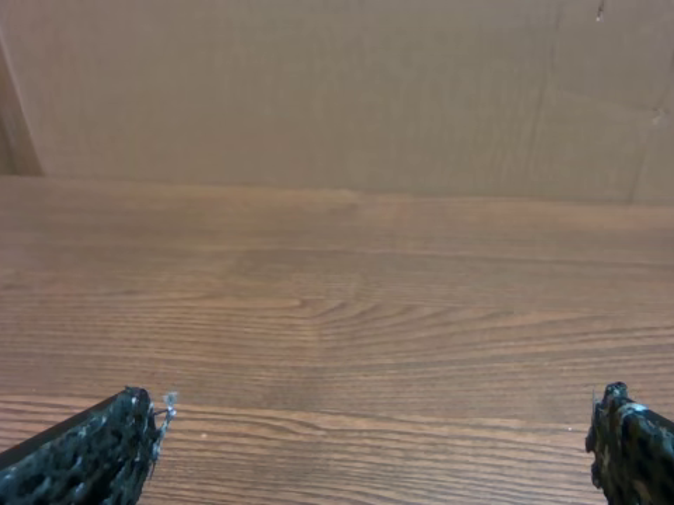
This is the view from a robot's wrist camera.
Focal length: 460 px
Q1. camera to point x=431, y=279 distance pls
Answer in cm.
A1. 43 centimetres.

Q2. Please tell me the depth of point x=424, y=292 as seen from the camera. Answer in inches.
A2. Around 16 inches.

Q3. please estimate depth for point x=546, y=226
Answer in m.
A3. The depth is 0.52 metres.

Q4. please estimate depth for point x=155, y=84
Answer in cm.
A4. 60 centimetres.

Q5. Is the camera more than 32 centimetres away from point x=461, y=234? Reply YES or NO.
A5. YES.

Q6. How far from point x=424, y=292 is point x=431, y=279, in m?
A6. It's about 0.02 metres.

